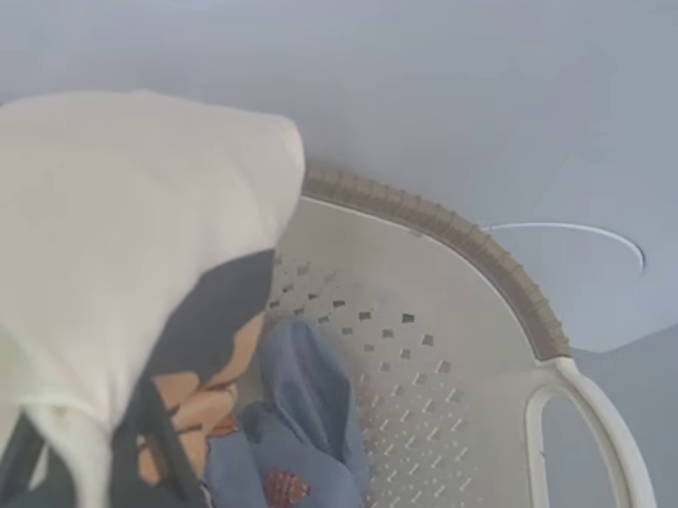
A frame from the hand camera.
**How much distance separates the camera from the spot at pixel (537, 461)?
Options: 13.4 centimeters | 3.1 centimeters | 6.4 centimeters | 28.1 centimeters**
28.1 centimeters

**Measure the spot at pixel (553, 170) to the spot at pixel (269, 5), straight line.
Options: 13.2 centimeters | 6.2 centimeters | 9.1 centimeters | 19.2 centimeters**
13.2 centimeters

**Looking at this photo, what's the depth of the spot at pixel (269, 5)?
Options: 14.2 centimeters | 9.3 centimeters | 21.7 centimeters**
21.7 centimeters

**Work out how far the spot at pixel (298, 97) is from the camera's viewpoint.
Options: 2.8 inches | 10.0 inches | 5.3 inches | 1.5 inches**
10.0 inches

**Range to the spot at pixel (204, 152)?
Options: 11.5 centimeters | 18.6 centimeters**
11.5 centimeters

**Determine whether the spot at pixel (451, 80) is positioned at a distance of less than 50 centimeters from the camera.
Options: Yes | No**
Yes

